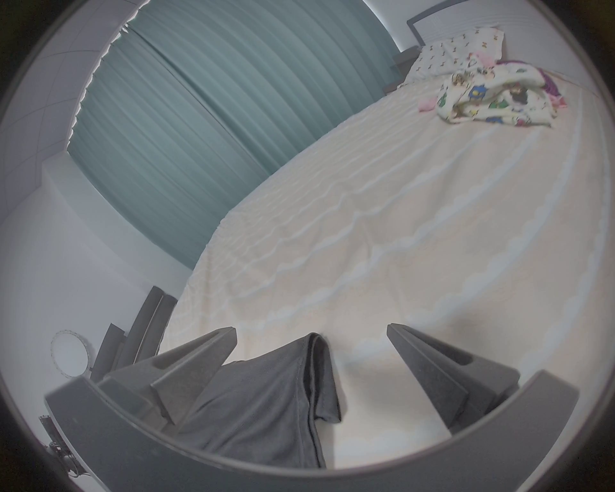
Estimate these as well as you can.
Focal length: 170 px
- The point at (346, 390): less than 20 cm from camera? Reply YES or NO.
- YES
- Depth reading at the point at (417, 138)? Report lengths in centimetres. Reply in plain English.
- Close to 26.8 cm.
- So which is further, the point at (330, 274) or the point at (219, 217)? Reply in plain English.
- The point at (219, 217) lies farther out.
- Which is farther away in this picture, the point at (224, 299) or the point at (264, 146)? Reply in plain English.
- The point at (264, 146) is more distant.
